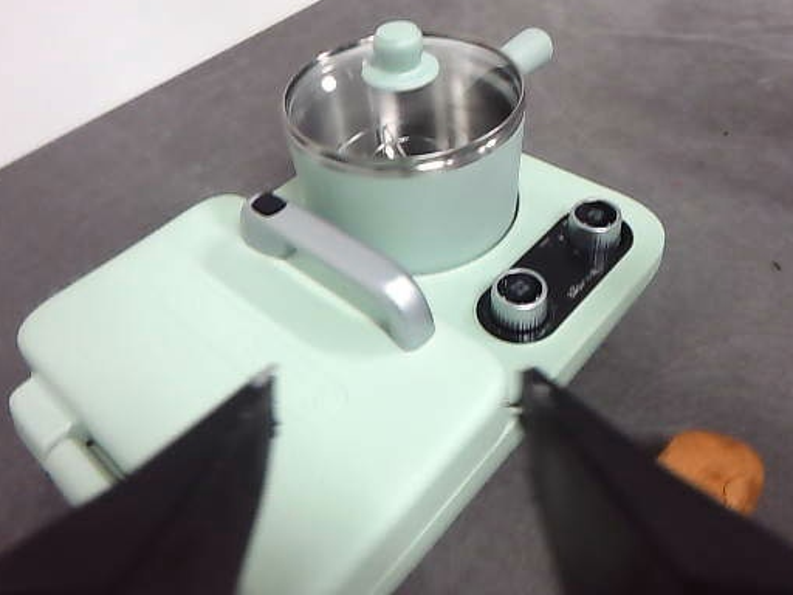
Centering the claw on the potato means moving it 6.5 inches to the right and 7.1 inches down.
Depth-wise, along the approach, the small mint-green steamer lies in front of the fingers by 11.2 inches.
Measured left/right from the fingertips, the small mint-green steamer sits 0.3 inches to the right.
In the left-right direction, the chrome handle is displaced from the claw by 1.3 inches to the left.
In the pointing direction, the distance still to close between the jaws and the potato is 8.0 inches.
